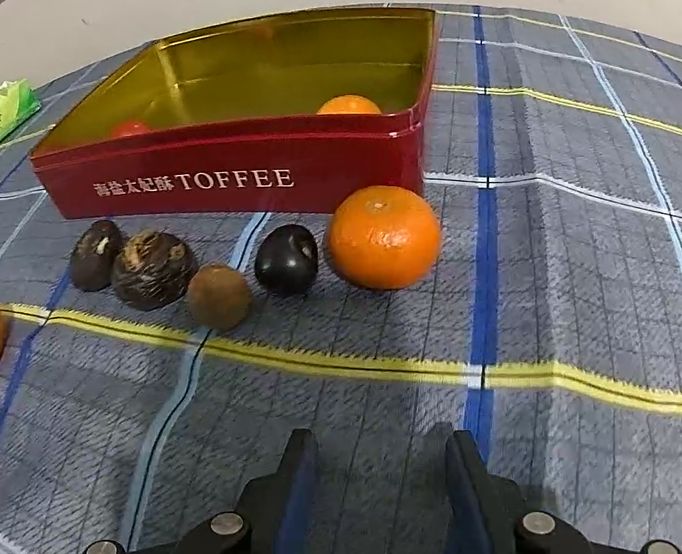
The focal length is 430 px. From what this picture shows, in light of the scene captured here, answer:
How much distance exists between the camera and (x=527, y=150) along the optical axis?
0.701ft

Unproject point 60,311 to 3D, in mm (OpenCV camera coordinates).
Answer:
(-143, 12, 184)

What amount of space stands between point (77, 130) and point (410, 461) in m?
0.290

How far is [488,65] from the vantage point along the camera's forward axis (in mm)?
295

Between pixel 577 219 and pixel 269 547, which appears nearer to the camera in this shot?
pixel 269 547

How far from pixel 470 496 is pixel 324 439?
5.9 cm

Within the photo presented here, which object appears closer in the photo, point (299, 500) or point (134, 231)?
point (299, 500)

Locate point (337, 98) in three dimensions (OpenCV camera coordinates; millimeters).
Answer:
(-3, -91, 204)

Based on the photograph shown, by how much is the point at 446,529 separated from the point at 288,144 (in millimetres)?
152

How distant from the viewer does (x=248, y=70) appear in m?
0.326

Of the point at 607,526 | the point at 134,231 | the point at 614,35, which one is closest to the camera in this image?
the point at 607,526

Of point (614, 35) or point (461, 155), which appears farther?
point (614, 35)

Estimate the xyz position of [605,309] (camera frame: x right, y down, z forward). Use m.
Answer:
(0.102, 0.010, 0.143)

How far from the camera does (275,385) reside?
0.471ft

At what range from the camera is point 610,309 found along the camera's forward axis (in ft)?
0.471

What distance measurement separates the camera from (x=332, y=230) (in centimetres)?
15.7

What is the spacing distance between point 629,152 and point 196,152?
0.240 m

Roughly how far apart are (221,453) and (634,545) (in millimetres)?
137

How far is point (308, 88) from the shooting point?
28.8cm

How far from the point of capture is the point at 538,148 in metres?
0.214

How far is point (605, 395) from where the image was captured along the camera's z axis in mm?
121

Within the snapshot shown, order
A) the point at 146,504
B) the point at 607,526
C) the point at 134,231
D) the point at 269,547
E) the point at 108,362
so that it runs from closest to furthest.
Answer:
the point at 269,547 → the point at 607,526 → the point at 146,504 → the point at 108,362 → the point at 134,231

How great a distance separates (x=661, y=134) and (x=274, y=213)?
262 millimetres
